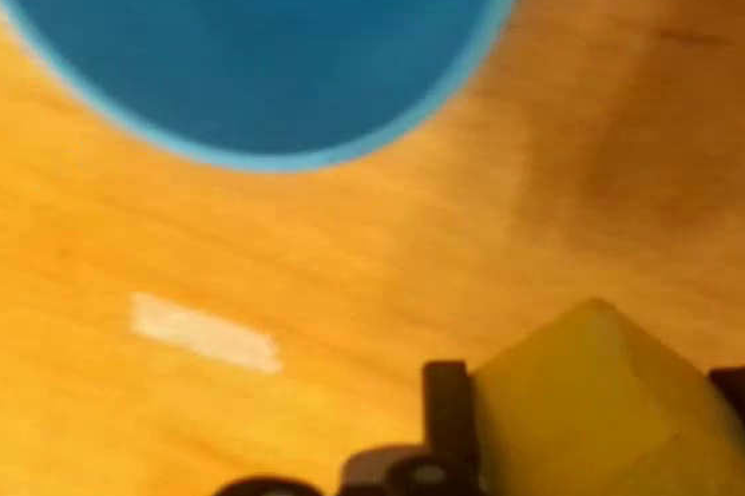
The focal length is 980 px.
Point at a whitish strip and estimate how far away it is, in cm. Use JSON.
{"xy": [205, 336], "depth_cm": 27.0}
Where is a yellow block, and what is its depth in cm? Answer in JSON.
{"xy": [638, 464], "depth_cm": 12.6}
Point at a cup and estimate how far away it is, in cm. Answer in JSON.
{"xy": [265, 64], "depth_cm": 17.5}
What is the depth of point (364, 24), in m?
0.185
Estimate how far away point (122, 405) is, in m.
0.291
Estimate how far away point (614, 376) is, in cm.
14.2
